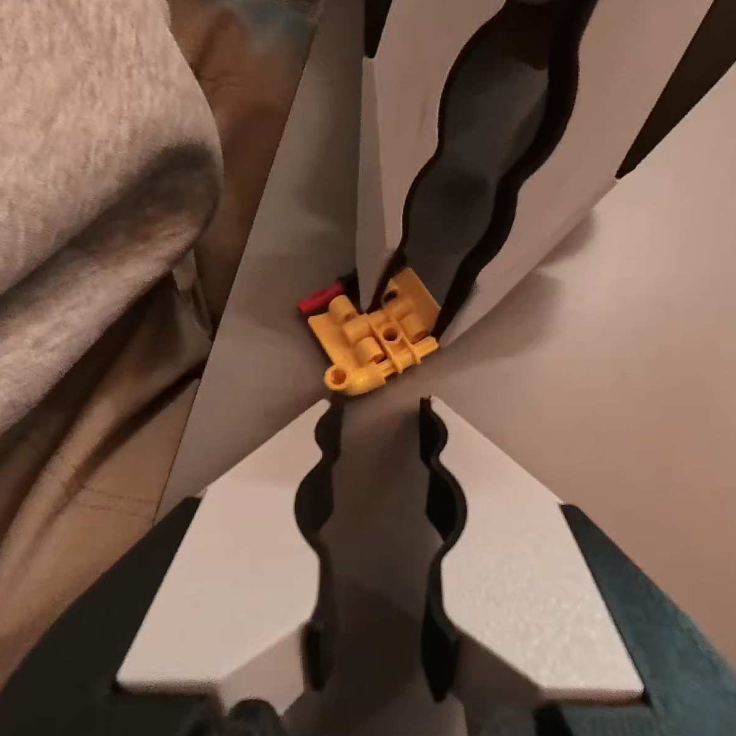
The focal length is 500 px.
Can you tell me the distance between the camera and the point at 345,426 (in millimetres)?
154

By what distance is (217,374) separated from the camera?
16.3cm

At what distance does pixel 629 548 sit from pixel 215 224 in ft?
0.616

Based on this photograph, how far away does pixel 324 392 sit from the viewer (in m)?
0.159

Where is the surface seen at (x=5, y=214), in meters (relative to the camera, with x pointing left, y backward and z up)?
(0.092, -0.138, 0.037)

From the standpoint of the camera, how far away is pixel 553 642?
0.205 feet

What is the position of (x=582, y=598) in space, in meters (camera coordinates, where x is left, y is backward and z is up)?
(-0.032, -0.069, -0.035)

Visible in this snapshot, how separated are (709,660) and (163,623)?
7.5 centimetres

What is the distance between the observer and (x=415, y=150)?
138 mm

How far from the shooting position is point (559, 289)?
0.173 m

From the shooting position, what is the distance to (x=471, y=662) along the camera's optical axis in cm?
6.4

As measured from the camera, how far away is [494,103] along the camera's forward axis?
0.679ft

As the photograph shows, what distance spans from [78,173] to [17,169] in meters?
0.014

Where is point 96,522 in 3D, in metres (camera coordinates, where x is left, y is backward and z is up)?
(0.097, -0.174, -0.057)

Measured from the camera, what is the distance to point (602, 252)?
17.9 cm
